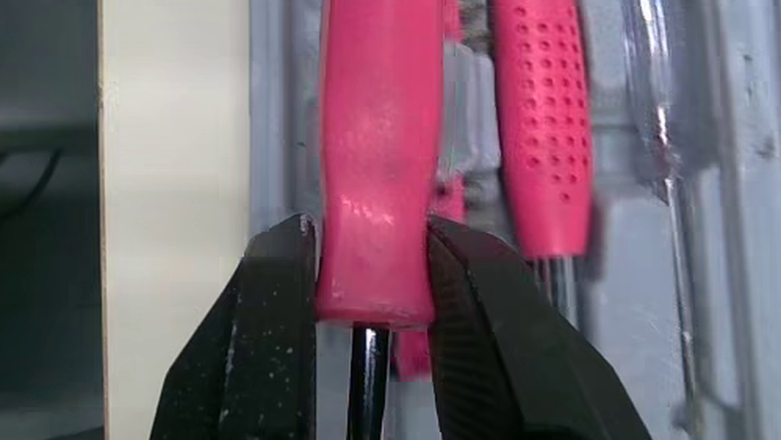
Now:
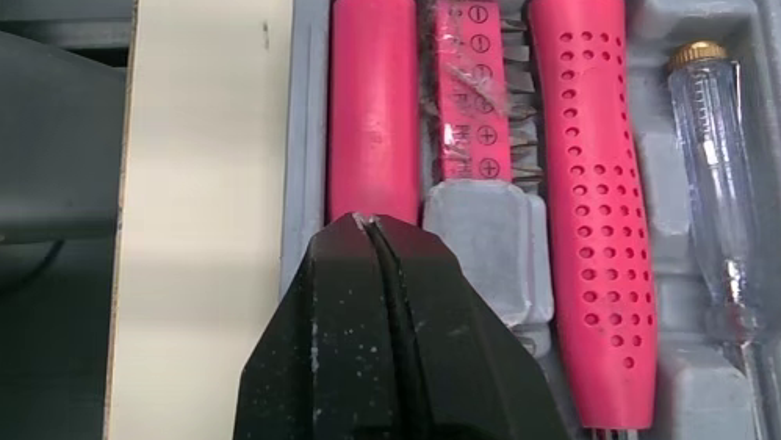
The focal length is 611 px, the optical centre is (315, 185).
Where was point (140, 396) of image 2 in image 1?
[133, 256]
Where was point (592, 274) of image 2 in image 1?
[534, 123]
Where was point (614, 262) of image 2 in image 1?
[553, 110]
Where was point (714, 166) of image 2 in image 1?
[649, 21]
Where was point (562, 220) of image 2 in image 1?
[508, 75]
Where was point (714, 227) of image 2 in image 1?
[647, 78]
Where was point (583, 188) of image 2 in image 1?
[526, 45]
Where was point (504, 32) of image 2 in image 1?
out of view
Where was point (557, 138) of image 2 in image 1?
[504, 0]
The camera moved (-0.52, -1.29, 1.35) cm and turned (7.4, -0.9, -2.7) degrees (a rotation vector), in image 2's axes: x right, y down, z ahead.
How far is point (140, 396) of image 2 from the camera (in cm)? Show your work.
Match in image 1: (133, 256)
Lens distortion: small
Corrected for the turn = (133, 256) rotated by (-7.4, 0.9, 2.7) degrees = (134, 328)
Shift in y = 328 − 396 = -68 px
Pixels from centre = 328 − 185 = 143 px
Depth = (focal length × move down − pixels from centre × move ahead) ÷ shift = (611 × (-1.29) − 143 × 1.35) ÷ (-68) = (-788.19 − 193.05) ÷ (-68) = -981.24 ÷ (-68) = 14.4 cm
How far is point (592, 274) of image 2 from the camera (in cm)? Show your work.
Match in image 1: (534, 123)
Lens distortion: small
Corrected for the turn = (534, 123) rotated by (-7.4, 0.9, 2.7) degrees = (545, 213)
Shift in y = 213 − 274 = -61 px
Pixels from centre = 213 − 185 = 28 px
Depth = (focal length × move down − pixels from centre × move ahead) ÷ shift = (611 × (-1.29) − 28 × 1.35) ÷ (-61) = (-788.19 − 37.8) ÷ (-61) = -825.99 ÷ (-61) = 13.5 cm
